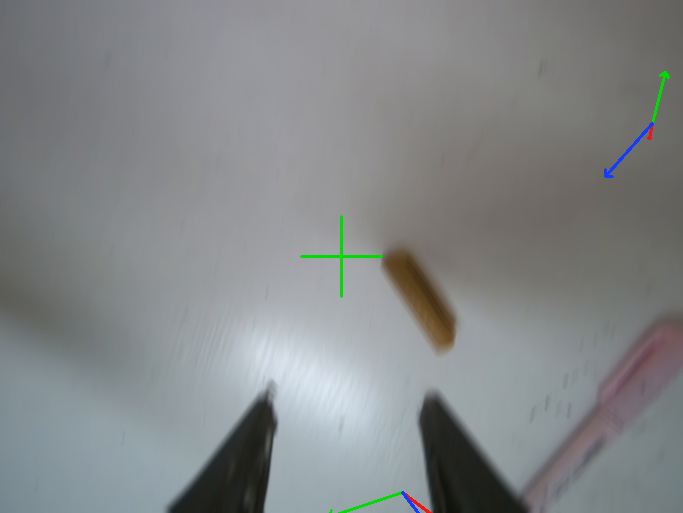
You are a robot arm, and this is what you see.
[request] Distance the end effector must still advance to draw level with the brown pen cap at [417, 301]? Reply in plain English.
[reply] 6.8 cm forward.
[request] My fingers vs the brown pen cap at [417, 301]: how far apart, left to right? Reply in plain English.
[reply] It's 4.1 cm right.
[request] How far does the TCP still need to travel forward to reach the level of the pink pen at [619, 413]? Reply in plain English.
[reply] It's 3.7 cm.
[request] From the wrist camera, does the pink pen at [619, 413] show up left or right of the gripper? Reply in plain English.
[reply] Right, as far as I can tell.
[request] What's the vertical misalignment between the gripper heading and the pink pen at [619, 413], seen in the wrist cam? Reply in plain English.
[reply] Should be 5.4 cm down.
